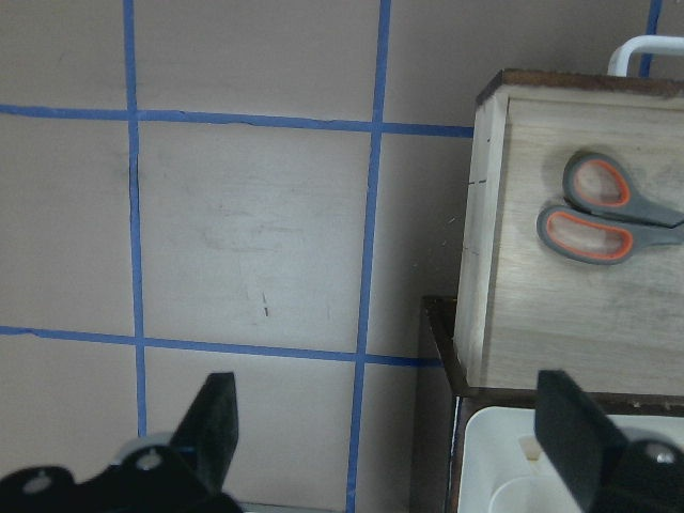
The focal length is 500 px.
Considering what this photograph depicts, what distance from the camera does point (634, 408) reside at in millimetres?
292

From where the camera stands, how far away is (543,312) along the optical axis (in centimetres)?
37.7

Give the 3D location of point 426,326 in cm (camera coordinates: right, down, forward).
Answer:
(6.9, 6.5, 45.1)

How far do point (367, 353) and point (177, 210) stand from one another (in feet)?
0.803

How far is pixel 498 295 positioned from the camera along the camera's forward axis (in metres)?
0.377

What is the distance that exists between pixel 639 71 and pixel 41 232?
0.609m

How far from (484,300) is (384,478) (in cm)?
31.0

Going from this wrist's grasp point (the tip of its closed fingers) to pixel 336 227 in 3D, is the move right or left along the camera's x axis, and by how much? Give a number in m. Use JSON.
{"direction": "left", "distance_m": 0.026}

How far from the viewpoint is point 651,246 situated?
368 mm

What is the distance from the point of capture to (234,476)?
567mm

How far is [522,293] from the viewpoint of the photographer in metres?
0.376

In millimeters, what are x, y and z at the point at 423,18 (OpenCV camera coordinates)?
(67, -216, 456)

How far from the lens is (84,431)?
1.863 ft

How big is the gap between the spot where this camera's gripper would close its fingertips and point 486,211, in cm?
19.0

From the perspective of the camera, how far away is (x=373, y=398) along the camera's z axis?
538 millimetres

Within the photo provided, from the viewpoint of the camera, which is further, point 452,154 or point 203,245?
point 203,245

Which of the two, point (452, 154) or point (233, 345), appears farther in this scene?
point (233, 345)

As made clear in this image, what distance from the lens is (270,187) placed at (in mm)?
497

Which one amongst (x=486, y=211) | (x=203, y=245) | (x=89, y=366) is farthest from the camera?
(x=89, y=366)

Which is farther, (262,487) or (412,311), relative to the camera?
(262,487)

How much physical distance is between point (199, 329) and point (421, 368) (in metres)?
0.237

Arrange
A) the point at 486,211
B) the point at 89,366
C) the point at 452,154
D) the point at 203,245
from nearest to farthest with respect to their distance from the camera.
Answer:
1. the point at 486,211
2. the point at 452,154
3. the point at 203,245
4. the point at 89,366

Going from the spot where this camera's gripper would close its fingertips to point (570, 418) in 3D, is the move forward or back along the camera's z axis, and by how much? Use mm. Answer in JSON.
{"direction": "back", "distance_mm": 39}

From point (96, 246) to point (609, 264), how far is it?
48.1 cm

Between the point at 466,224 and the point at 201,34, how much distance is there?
30.9 centimetres

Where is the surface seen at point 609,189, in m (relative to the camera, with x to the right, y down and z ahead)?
(0.190, -0.048, 0.366)

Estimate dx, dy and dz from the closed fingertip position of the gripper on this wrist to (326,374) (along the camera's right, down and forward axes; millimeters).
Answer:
(-37, 90, 376)
